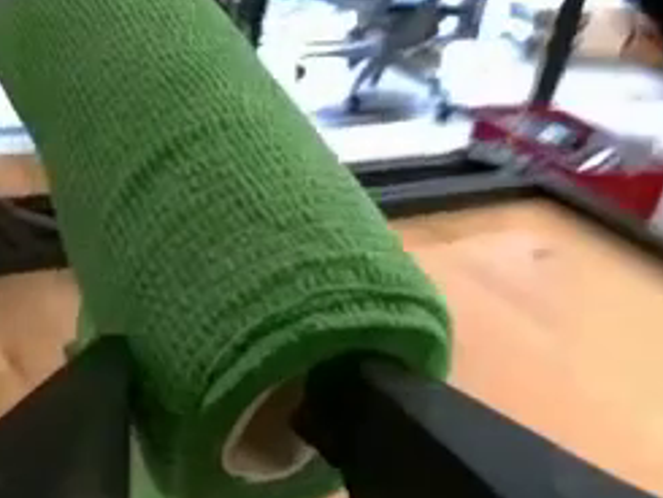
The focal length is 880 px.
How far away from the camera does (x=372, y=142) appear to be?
882 mm

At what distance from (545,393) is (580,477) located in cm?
50.4

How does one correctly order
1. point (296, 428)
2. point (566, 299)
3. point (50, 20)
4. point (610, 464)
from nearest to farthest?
1. point (296, 428)
2. point (50, 20)
3. point (610, 464)
4. point (566, 299)

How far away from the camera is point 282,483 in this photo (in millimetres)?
112

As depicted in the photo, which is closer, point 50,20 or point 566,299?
point 50,20

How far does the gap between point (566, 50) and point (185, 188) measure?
11.271 ft

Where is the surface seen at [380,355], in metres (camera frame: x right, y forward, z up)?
(0.005, 0.103, -0.012)

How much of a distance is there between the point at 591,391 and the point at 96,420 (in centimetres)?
53.3

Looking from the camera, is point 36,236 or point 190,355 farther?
point 36,236

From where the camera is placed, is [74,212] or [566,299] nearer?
[74,212]

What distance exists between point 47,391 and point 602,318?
2.024ft

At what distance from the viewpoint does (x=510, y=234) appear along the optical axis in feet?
2.495

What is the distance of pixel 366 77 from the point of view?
3.577 metres

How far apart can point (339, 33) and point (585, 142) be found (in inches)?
42.57

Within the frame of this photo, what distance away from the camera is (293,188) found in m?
0.111

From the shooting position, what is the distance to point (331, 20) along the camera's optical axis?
356.3 centimetres

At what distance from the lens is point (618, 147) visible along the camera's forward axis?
3.025 m

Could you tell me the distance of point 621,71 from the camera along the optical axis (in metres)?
4.529

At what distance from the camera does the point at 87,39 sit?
5.20 inches

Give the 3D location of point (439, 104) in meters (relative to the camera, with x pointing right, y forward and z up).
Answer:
(0.407, 3.594, 0.576)

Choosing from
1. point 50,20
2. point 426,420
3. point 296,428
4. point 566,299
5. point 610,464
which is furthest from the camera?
point 566,299

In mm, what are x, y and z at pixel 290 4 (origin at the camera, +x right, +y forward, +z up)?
(-171, 3498, 978)
